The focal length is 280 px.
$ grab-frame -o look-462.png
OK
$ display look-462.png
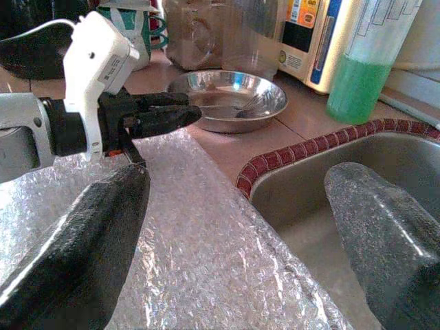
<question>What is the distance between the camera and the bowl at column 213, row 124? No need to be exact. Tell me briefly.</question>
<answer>Estimated at 32 centimetres.</answer>
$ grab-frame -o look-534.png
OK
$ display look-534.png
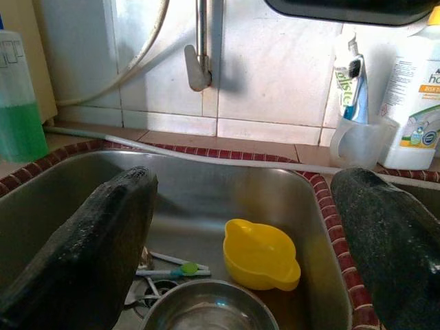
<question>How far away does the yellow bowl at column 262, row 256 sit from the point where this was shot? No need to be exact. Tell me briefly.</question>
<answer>Depth: 42 centimetres.</answer>
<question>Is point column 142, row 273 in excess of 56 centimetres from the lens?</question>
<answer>nope</answer>
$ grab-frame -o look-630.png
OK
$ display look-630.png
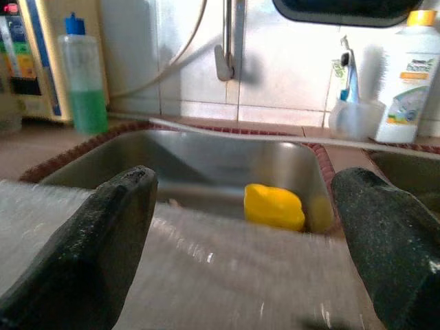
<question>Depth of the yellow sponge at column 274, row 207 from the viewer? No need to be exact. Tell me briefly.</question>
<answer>About 52 centimetres from the camera.</answer>
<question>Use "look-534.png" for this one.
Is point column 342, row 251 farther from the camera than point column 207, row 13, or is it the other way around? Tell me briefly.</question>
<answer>The farther one is point column 207, row 13.</answer>
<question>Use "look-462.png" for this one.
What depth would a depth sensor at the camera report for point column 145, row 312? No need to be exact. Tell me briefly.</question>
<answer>The depth is 15 centimetres.</answer>
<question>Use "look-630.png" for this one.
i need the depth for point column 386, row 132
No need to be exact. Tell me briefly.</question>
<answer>It's roughly 52 centimetres from the lens.</answer>
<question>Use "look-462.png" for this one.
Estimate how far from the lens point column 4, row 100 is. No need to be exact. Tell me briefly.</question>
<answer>Its depth is about 19 centimetres.</answer>
